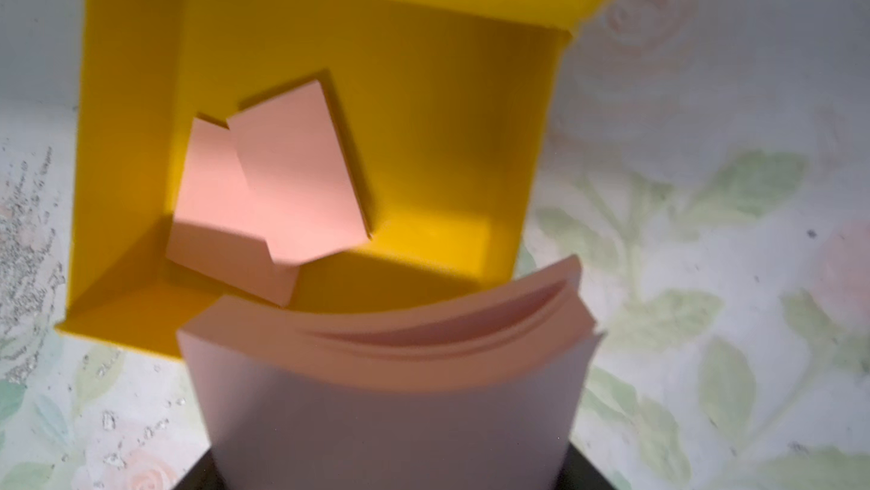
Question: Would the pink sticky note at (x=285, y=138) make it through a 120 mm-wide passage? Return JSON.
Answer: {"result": true}

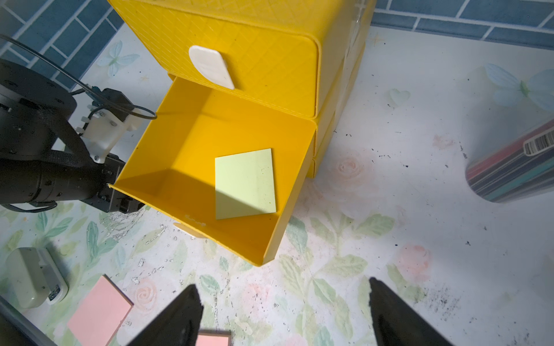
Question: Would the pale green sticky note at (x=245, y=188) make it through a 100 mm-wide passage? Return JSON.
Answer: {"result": true}

